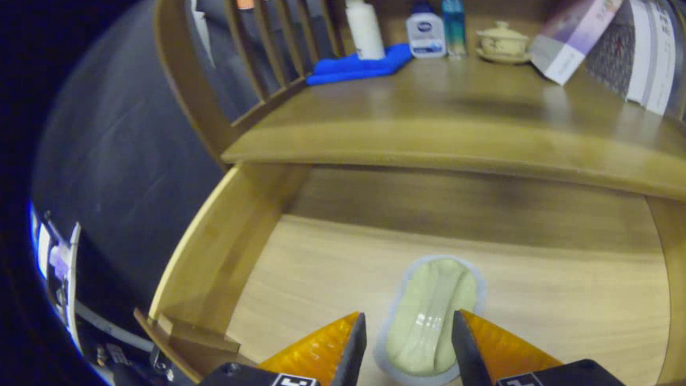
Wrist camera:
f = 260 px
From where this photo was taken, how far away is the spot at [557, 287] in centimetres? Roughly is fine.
About 15 centimetres
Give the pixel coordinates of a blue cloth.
[358, 66]
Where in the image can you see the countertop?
[480, 131]
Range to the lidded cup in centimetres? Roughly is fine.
About 25 centimetres
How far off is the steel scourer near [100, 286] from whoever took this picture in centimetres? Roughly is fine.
Not in the image
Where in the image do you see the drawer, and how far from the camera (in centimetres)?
[570, 295], 14 centimetres
